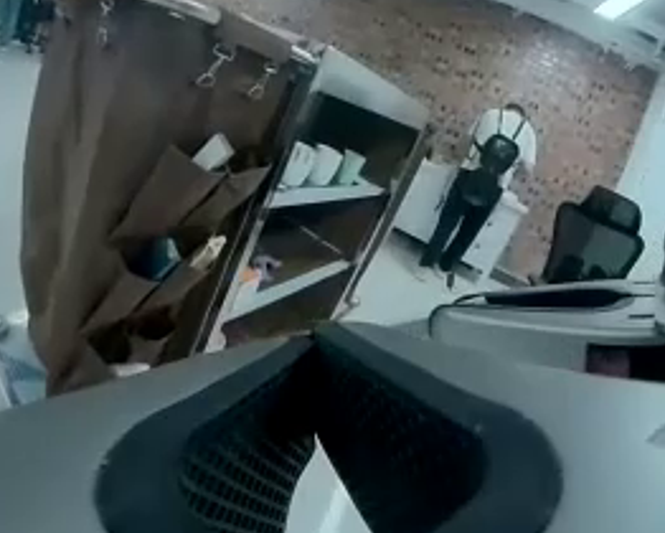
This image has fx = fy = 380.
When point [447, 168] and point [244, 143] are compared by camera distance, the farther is point [447, 168].
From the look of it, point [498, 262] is 3.64 metres from the camera.
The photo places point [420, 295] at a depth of 2.59 metres.
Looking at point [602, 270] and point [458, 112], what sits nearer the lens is point [602, 270].
